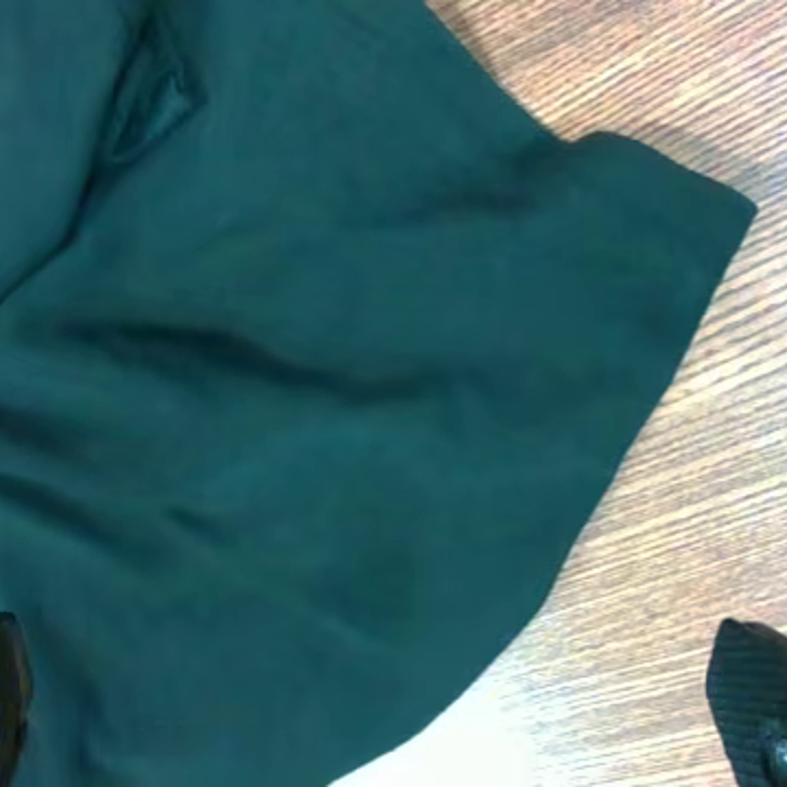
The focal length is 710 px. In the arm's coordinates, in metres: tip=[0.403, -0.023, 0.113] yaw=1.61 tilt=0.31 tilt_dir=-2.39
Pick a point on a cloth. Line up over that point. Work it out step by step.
Cloth: at (195, 326)
Going straight down, the gripper lands at: (469, 433)
Error right in the picture ≈ -0.088 m
Error up in the picture ≈ 0.028 m
Picture right, in the arm's axes = (cos(yaw), sin(yaw)) = (cos(1.61), sin(1.61)) = (-0.039, 0.999)
Picture up, in the arm's axes = (-sin(yaw), cos(yaw)) = (-0.999, -0.039)
Move = error right * picture right + error up * picture up = -0.088 * (-0.039, 0.999) + 0.028 * (-0.999, -0.039) = (-0.025, -0.089) m
Target = tip + move = (0.403, -0.023) + (-0.025, -0.089) = (0.378, -0.112) m
Length of the move = sqrt((-0.025)^2 + (-0.089)^2) = 0.092 m
Lined up before the move (within 0.02 m)? 0.092 >= 0.02, so no
